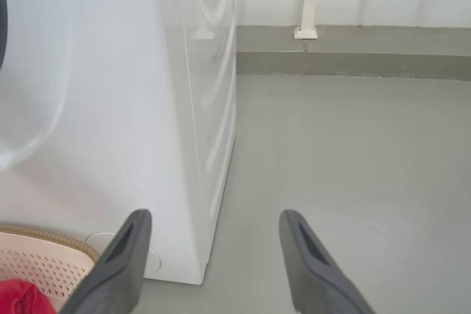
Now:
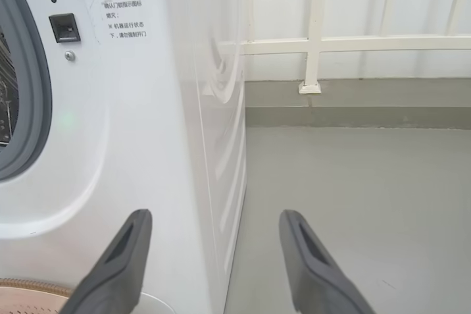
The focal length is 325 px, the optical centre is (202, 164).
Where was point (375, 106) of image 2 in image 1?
[373, 53]
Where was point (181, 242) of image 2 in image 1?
[160, 178]
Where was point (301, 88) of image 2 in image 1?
[296, 33]
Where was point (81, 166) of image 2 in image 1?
[43, 88]
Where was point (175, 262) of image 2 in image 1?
[155, 201]
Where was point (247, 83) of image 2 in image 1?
[239, 27]
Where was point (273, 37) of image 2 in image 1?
out of view
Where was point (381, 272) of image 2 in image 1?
[371, 219]
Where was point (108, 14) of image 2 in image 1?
out of view
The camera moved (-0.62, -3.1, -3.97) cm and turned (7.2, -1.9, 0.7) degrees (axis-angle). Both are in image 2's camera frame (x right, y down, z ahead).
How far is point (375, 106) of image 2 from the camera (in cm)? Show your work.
In image 1: (373, 53)
Lens distortion: small
With the camera's turn undone = (373, 53) rotated by (-7.2, 1.9, -0.7) degrees = (380, 93)
Parallax in y = 93 - 106 = -13 px
Pixels from centre = 93 - 164 = -71 px
Depth = (focal length * move down - pixels from centre * move ahead) / parallax = (325 * (-3.1) - (-71) * (-3.97)) / (-13) = (-1007.5 - 281.87) / (-13) = -1289.37 / (-13) = 99.2 cm
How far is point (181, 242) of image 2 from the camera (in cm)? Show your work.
In image 1: (160, 178)
Lens distortion: small
With the camera's turn undone = (160, 178) rotated by (-7.2, 1.9, -0.7) degrees = (171, 220)
Parallax in y = 220 - 242 = -22 px
Pixels from centre = 220 - 164 = 56 px
Depth = (focal length * move down - pixels from centre * move ahead) / parallax = (325 * (-3.1) - 56 * (-3.97)) / (-22) = (-1007.5 - (-222.32)) / (-22) = -785.18 / (-22) = 35.7 cm
